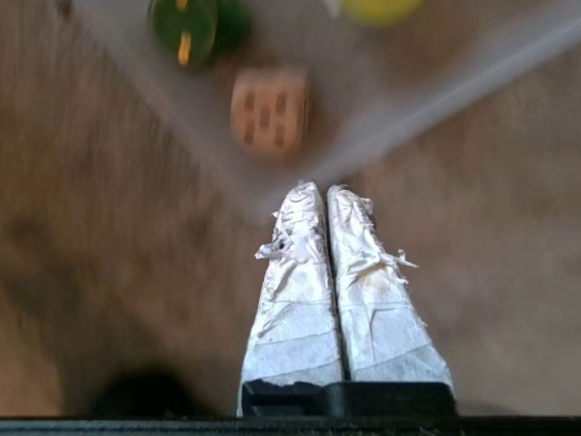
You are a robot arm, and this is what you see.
In this image, the depth of the surface at x=544, y=242 is roughly 12.2 in.
As the crow flies, the surface at x=559, y=355 to the surface at x=541, y=79 is 9.6 in.
Weighing the surface at x=192, y=272 against the surface at x=541, y=79 for camera distance, the nearer is the surface at x=541, y=79.
The surface at x=392, y=229 has a depth from the camera of 13.3 in.
Relative to the surface at x=527, y=67, the surface at x=559, y=355 is further back by 3.2 in.
The distance between the camera and the surface at x=0, y=125 comes out to 15.6 in.
